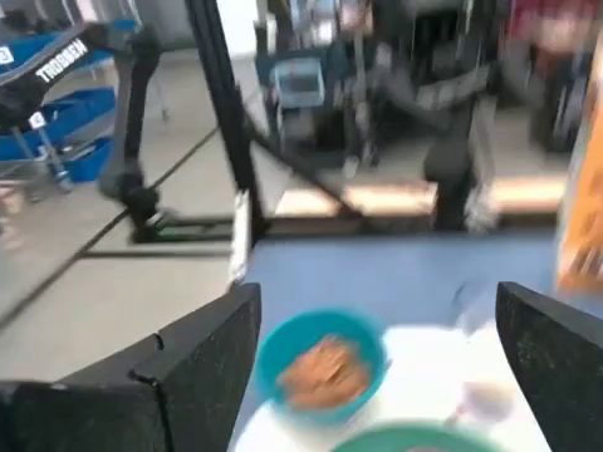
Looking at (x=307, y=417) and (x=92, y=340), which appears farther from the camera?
(x=92, y=340)

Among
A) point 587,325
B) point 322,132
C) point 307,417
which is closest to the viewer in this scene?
point 587,325

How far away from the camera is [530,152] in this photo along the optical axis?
267.0 cm

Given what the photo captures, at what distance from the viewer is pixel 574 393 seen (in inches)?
2.76

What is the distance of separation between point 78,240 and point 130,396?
9.855ft

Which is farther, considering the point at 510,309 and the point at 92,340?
the point at 92,340

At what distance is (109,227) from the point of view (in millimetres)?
2795

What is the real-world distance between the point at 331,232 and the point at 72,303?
190.7 centimetres

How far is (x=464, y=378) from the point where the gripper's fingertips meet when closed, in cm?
34.8

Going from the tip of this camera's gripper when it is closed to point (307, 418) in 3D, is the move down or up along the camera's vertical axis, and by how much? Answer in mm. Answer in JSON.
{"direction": "down", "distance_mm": 173}

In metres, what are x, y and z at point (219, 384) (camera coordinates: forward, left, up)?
(0.080, 0.016, -0.031)

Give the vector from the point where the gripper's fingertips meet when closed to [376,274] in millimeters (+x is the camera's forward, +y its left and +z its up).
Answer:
(538, -101, -59)

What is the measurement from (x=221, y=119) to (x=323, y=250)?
0.910ft

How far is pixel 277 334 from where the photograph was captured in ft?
1.60

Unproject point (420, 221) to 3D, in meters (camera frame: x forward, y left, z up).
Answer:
(0.723, -0.217, 0.008)

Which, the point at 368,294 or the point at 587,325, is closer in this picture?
the point at 587,325

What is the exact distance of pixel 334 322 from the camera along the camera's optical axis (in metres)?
0.50

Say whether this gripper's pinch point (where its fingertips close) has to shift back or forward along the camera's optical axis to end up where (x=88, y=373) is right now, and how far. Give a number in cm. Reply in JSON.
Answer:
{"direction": "back", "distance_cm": 4.5}

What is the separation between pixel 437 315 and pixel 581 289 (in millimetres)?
205

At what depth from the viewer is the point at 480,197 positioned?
2.385ft

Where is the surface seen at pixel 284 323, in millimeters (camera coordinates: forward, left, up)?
(498, 20, -119)

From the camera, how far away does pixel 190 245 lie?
806 millimetres

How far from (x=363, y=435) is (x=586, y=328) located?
1.202 feet

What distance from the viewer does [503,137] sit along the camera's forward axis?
292.6 cm

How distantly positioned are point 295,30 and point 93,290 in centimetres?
194.4

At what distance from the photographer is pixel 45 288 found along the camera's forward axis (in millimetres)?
2322

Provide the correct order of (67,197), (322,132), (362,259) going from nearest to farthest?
(362,259) < (322,132) < (67,197)
